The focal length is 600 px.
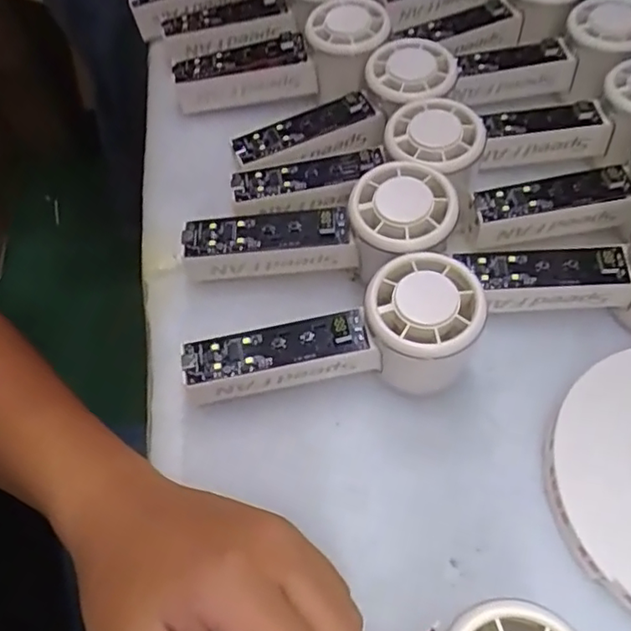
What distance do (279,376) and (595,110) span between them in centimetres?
27.6

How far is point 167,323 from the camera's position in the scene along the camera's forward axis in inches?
13.98

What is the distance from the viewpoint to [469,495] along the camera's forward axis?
0.983 feet

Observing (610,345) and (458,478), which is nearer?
(458,478)

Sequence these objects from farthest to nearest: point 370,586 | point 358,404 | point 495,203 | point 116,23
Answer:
point 116,23 > point 495,203 > point 358,404 > point 370,586

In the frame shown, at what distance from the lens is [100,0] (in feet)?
2.028

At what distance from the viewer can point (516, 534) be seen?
28.9 centimetres

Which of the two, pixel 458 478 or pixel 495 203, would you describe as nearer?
pixel 458 478

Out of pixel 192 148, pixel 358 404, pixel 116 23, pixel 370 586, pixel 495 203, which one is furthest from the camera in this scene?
pixel 116 23

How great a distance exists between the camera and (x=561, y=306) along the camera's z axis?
1.119 ft

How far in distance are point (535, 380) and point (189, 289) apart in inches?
8.06

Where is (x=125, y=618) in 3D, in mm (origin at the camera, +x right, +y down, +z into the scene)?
(-66, 106, 210)

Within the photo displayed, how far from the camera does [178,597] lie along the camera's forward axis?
20.6cm

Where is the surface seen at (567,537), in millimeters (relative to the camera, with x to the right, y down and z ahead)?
(118, 104, 282)

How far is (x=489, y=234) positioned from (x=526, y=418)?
0.374 feet

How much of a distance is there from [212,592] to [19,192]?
133.4 cm

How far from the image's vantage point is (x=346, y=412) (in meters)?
0.312

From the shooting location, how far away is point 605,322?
0.344 meters

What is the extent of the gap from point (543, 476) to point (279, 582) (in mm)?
155

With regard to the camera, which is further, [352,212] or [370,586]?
[352,212]

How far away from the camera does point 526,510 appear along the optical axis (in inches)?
11.63

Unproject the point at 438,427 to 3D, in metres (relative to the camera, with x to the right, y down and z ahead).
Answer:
(0.066, 0.059, 0.320)

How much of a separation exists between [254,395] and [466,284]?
122 millimetres
